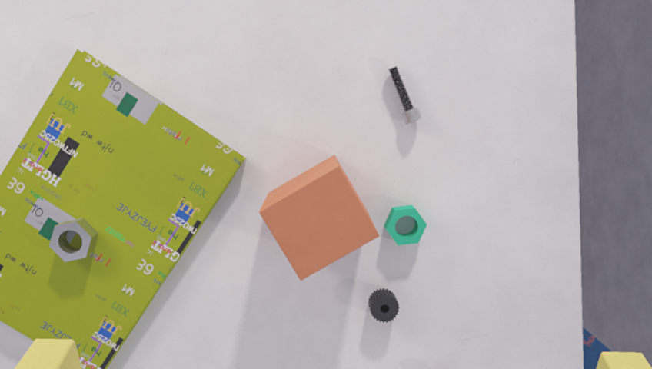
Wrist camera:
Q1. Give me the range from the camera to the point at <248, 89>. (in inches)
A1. 16.1 inches from the camera.

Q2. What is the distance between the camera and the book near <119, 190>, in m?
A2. It's 0.404 metres away.

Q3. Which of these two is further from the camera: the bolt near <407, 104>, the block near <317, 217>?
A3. Looks like the bolt.

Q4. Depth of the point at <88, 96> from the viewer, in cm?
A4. 39.4 centimetres or so.

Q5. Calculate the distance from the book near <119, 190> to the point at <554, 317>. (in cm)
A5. 33.3 centimetres

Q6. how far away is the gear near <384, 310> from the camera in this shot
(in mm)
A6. 424 millimetres.

